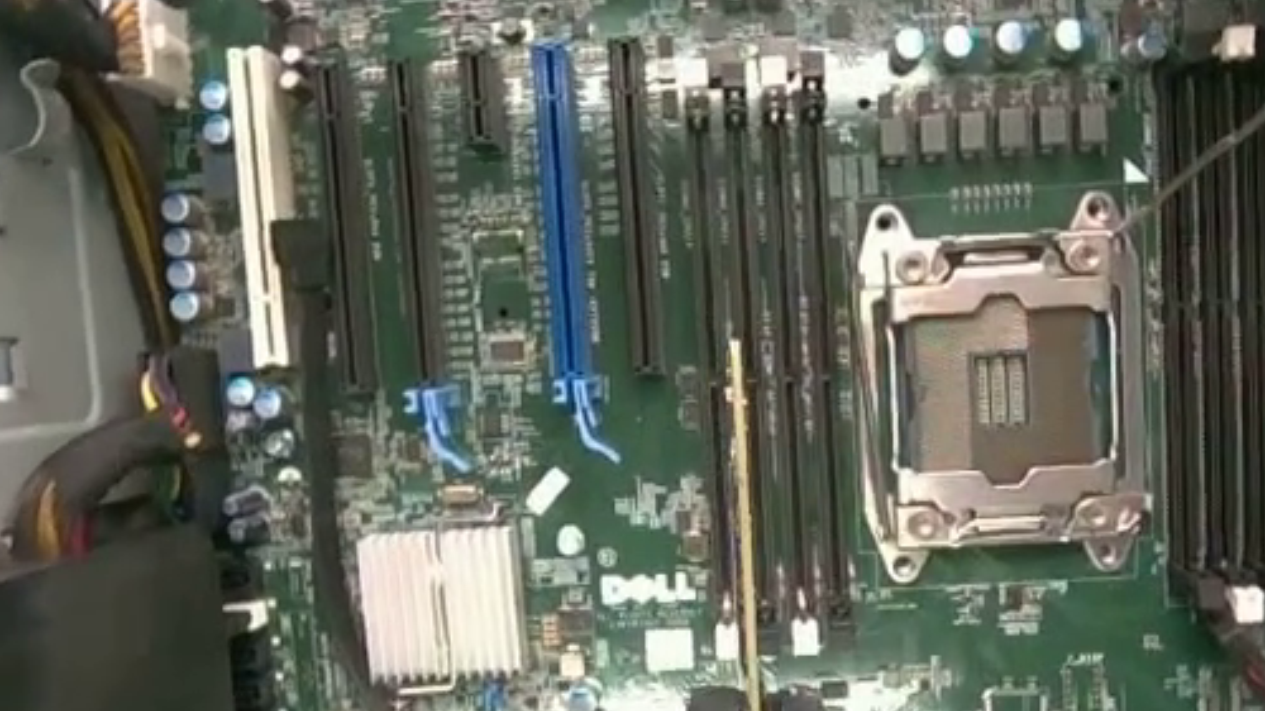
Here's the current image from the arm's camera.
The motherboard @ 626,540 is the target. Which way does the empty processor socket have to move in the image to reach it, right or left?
left
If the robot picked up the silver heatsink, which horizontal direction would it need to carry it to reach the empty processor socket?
right
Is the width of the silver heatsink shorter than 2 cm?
no
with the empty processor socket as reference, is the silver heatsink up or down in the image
down
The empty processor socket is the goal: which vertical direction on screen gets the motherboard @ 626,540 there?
up
